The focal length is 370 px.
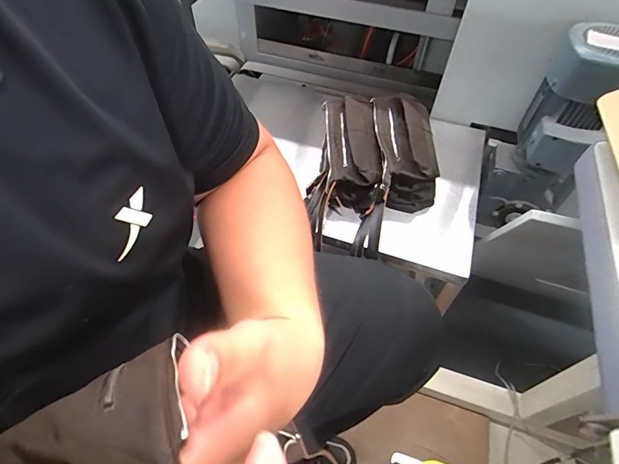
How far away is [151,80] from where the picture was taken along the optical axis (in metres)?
0.22

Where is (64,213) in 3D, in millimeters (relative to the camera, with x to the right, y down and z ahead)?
(-125, -9, 192)

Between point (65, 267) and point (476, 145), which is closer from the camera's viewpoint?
point (65, 267)

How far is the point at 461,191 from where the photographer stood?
81.2 cm

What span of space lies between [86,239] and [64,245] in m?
0.01

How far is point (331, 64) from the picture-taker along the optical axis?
148.7 centimetres

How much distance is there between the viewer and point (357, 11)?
90.7 centimetres

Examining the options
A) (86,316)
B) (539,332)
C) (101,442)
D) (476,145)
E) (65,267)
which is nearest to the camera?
(101,442)

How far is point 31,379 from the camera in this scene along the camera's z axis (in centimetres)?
20.3

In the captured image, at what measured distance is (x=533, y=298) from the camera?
3.726ft

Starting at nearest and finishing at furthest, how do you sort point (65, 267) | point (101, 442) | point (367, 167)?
point (101, 442)
point (65, 267)
point (367, 167)

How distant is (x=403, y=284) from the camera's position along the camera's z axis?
578 mm

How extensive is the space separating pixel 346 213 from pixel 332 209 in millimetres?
31

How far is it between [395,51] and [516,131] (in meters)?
0.82

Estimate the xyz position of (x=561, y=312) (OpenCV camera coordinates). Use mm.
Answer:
(735, 237, 1094)

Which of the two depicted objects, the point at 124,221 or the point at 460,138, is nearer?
the point at 124,221

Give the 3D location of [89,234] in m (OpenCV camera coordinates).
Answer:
(-0.121, 0.001, 0.205)

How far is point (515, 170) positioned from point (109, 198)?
0.86m

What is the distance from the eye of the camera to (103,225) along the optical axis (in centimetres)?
21.2

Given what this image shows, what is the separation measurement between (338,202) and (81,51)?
1.938ft

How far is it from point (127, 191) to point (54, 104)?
2.30 inches

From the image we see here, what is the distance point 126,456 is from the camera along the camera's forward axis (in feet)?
0.53

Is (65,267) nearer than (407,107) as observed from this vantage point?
Yes
